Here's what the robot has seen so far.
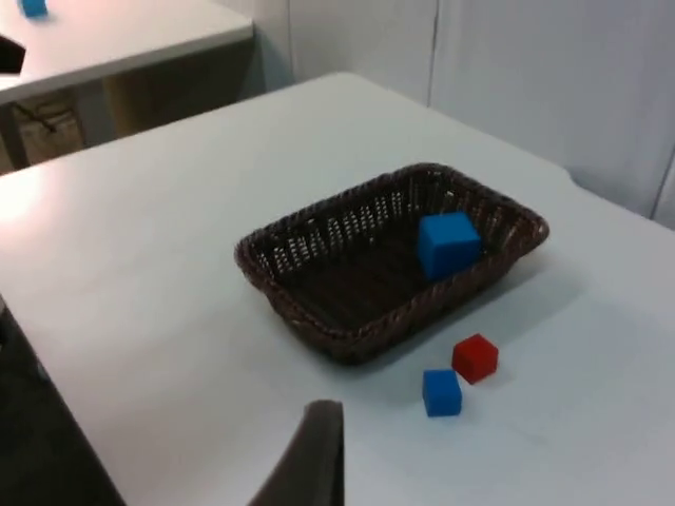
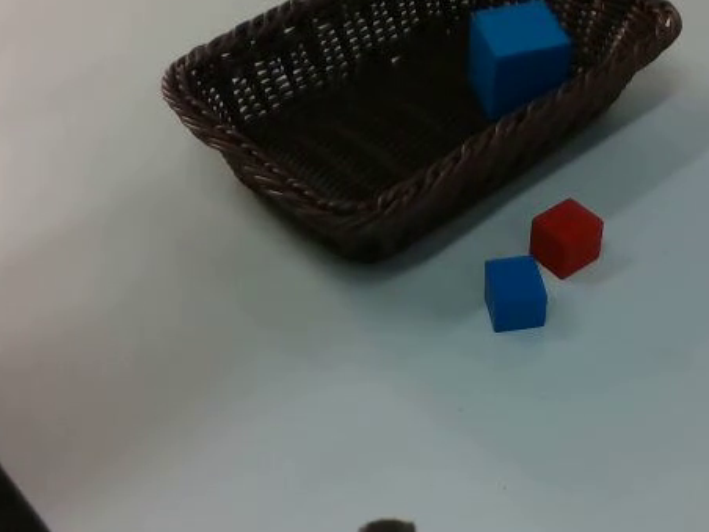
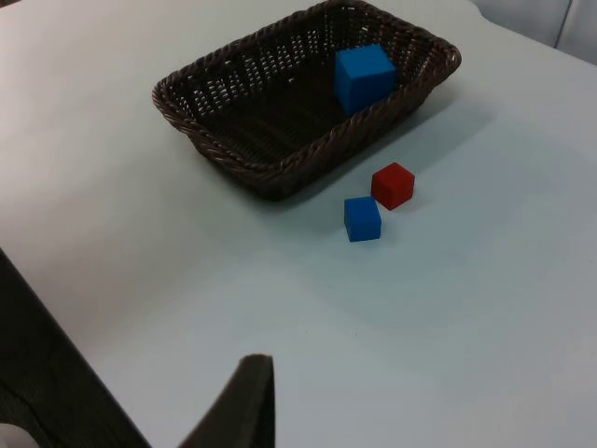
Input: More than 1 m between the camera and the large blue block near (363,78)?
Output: nope
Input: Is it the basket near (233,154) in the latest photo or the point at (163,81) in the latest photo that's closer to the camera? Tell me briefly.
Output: The basket near (233,154) in the latest photo.
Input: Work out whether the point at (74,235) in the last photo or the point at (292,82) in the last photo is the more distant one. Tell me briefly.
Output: the point at (292,82) in the last photo
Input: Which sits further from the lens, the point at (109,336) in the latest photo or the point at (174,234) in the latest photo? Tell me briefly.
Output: It's the point at (174,234) in the latest photo.
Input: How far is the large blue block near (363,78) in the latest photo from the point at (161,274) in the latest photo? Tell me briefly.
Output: About 0.286 m, straight-line.
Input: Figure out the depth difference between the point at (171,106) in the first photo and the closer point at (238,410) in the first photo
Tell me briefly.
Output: My estimate is 1.271 m.
